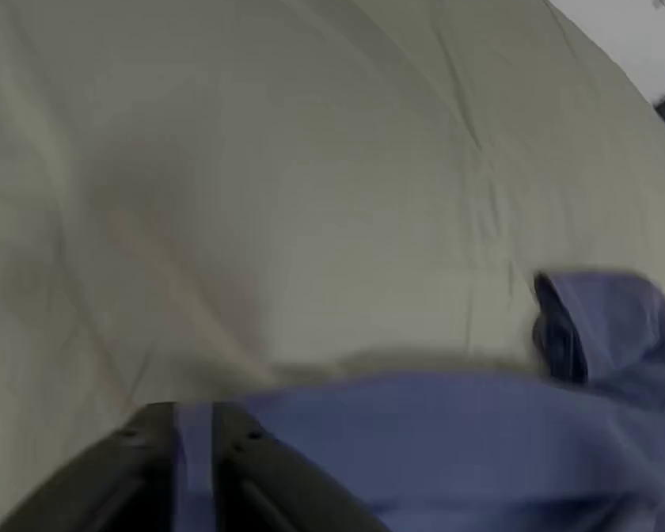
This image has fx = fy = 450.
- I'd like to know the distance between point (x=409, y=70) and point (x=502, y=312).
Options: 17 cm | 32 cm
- 17 cm
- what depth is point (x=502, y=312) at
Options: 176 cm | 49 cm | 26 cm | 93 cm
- 26 cm
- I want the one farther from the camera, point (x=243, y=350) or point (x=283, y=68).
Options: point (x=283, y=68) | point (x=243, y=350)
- point (x=283, y=68)
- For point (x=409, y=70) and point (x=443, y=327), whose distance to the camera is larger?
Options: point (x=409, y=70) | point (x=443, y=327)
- point (x=409, y=70)
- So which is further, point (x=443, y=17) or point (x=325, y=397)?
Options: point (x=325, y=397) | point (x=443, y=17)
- point (x=443, y=17)
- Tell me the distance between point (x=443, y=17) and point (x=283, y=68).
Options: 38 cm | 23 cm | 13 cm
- 23 cm
